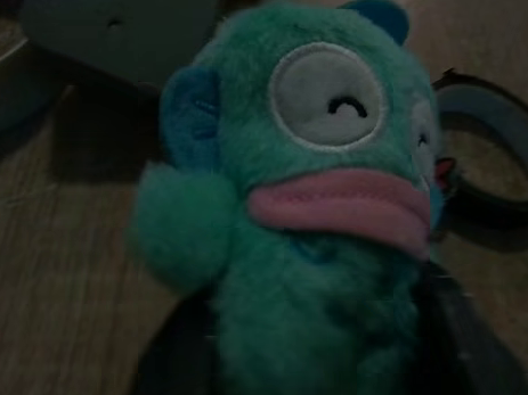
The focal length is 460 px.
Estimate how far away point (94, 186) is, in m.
0.139
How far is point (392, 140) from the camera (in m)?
0.085
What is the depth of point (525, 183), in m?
0.140
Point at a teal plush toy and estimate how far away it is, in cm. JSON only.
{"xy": [318, 222], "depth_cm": 7.6}
